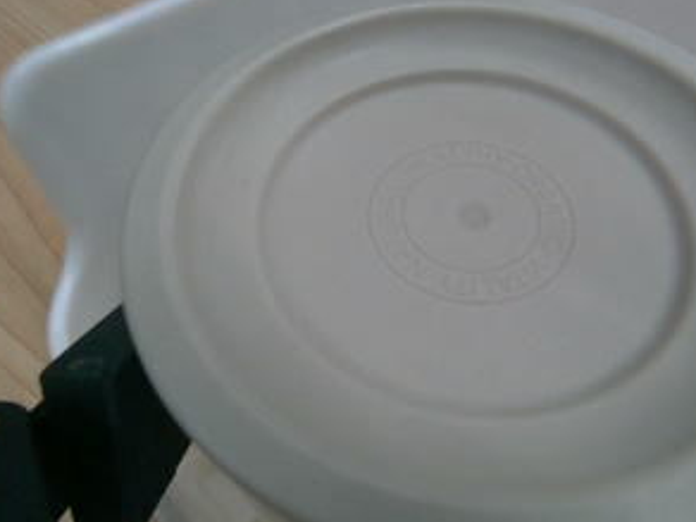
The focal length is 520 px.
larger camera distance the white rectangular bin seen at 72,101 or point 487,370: The white rectangular bin seen at 72,101
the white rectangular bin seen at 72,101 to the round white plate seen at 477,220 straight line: 7.5 cm
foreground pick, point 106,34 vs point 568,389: Point 568,389
